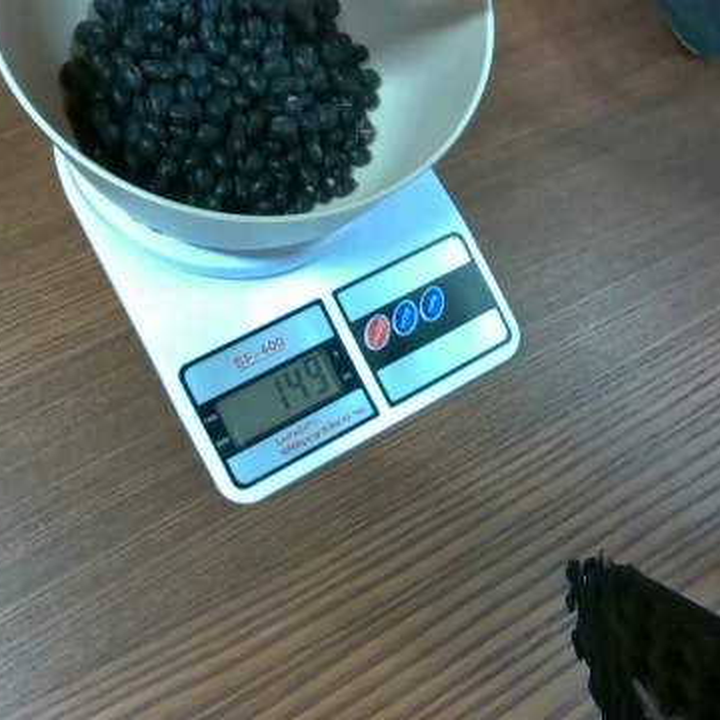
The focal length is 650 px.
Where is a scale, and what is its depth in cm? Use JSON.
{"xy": [313, 339], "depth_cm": 27.4}
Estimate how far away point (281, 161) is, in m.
0.251
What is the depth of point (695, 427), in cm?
31.5
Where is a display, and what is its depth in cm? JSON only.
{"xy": [303, 383], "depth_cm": 27.2}
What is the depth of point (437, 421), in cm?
29.6
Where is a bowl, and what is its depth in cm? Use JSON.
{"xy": [429, 37], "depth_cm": 25.4}
